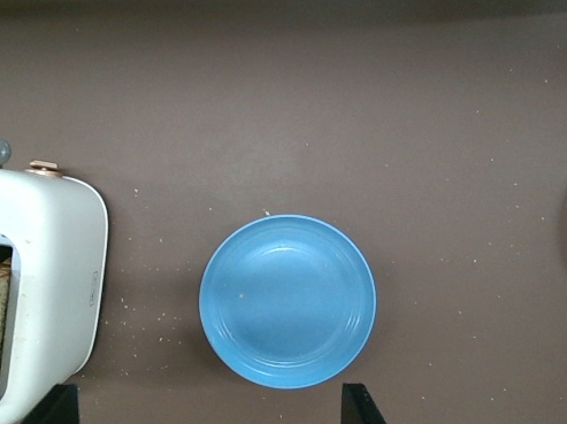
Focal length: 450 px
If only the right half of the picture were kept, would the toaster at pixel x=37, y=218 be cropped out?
yes

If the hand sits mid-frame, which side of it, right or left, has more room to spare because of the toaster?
right

